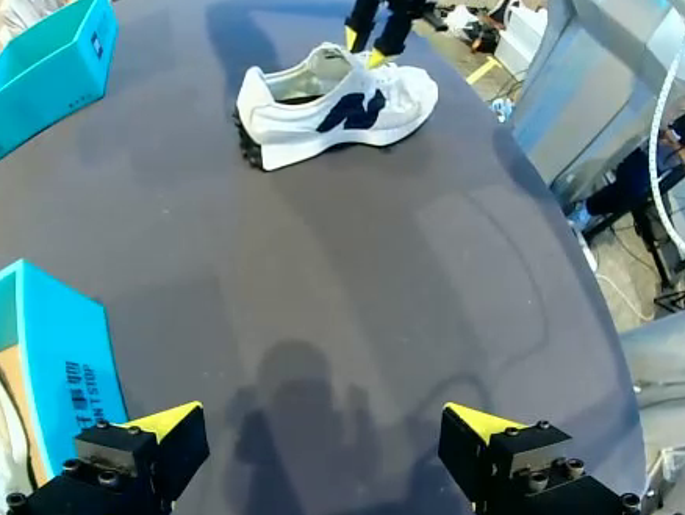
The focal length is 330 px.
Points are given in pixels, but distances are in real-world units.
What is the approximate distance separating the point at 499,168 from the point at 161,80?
575mm

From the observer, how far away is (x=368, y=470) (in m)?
0.275

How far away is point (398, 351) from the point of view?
1.074 feet

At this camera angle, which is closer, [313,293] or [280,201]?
[313,293]

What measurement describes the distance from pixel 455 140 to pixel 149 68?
560 mm

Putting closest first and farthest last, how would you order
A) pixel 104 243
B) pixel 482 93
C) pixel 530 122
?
pixel 104 243, pixel 530 122, pixel 482 93

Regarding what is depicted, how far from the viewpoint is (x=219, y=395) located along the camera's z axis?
11.31 inches

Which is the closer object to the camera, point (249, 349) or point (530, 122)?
point (249, 349)

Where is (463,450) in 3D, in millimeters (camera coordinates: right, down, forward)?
(39, 59, 85)

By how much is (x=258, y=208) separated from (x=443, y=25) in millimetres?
280

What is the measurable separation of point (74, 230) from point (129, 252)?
10.9 cm

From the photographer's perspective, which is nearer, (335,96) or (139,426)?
(139,426)

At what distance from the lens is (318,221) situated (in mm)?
375

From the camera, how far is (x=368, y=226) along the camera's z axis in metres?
0.380

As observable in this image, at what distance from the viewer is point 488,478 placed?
6.8 centimetres

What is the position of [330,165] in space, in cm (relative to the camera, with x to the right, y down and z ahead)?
(-1.4, -11.7, 40.9)

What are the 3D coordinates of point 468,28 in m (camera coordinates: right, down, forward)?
(0.975, -1.759, 1.953)

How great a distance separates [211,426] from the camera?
27.4cm

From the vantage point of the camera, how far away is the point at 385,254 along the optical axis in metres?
0.368

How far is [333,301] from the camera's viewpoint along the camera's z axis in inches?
13.39

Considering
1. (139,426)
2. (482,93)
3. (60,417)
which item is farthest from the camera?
(482,93)

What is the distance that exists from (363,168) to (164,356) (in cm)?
32.2

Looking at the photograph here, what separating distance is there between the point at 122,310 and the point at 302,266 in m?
0.210
